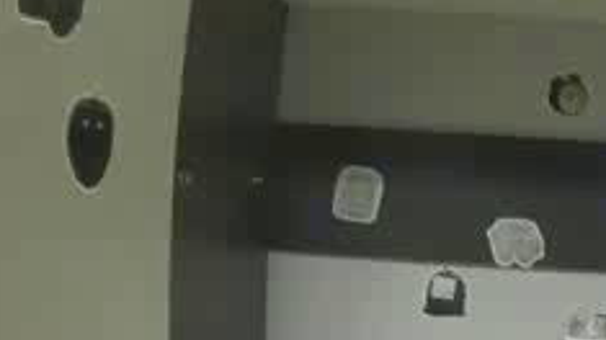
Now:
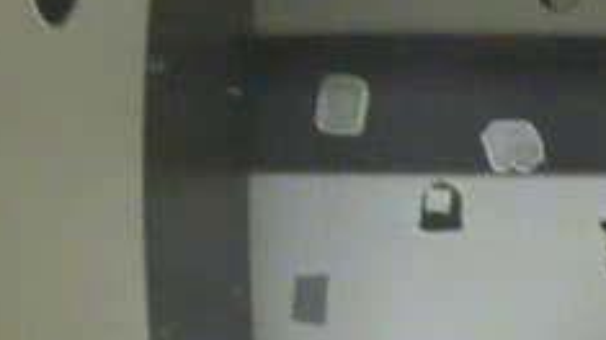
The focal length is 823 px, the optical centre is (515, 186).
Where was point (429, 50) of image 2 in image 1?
[442, 147]
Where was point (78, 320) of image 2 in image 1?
out of view
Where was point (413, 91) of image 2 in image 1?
[425, 185]
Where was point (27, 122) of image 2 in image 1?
[69, 272]
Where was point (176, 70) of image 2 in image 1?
[203, 179]
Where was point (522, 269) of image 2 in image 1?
out of view
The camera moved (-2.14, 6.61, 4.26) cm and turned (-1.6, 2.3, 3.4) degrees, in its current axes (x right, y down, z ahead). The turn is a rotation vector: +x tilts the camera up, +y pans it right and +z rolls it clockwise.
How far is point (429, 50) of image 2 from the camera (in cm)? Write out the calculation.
Match in image 1: (442, 147)
Lens distortion: too large to triangulate
Depth ≈ 62.0 cm
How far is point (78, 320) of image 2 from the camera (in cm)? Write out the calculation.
Match in image 1: out of view, so can't triangulate
Depth ≈ 28.3 cm
